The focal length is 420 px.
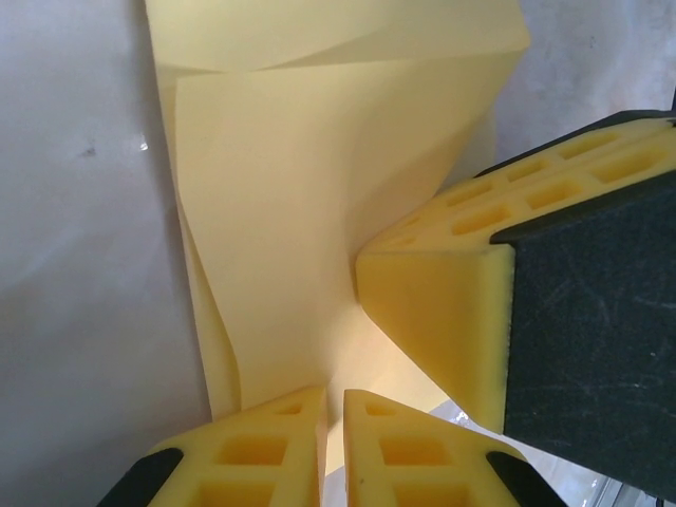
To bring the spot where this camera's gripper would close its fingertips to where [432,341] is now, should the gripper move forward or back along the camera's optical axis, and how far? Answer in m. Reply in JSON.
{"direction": "back", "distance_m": 0.017}

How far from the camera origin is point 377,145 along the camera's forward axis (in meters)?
0.095

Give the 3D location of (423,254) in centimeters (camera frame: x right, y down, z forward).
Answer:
(1.6, -0.1, 7.4)

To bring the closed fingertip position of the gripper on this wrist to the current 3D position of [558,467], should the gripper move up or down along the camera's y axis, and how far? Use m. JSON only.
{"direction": "down", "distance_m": 0.062}

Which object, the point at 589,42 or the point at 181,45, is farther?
the point at 589,42

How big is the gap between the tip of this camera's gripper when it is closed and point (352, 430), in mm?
22

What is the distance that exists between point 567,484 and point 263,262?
204mm

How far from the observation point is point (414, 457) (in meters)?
0.072

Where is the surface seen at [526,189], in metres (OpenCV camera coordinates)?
(0.038, -0.013, 0.080)

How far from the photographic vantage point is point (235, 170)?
0.244 feet

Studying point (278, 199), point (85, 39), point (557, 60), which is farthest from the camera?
point (557, 60)

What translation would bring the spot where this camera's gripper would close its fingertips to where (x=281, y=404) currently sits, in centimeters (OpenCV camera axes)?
(-1.1, -0.5, -1.2)

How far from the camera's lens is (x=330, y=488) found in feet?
0.331

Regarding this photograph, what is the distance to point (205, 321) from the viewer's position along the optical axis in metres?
0.075

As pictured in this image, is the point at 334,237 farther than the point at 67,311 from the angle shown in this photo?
Yes

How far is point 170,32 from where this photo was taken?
0.213 ft

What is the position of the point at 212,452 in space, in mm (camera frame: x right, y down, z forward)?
(-19, 31, 65)

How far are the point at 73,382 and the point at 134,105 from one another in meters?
0.044

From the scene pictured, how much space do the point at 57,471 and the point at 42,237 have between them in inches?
1.45

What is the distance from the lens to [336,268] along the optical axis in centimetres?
9.2

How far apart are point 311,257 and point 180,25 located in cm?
4.7

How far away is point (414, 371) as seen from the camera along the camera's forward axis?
11.4 cm

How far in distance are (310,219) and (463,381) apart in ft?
0.139

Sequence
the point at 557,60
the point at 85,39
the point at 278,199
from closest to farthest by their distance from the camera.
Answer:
the point at 85,39, the point at 278,199, the point at 557,60

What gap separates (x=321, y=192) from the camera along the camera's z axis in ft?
0.284

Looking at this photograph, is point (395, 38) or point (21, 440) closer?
point (21, 440)
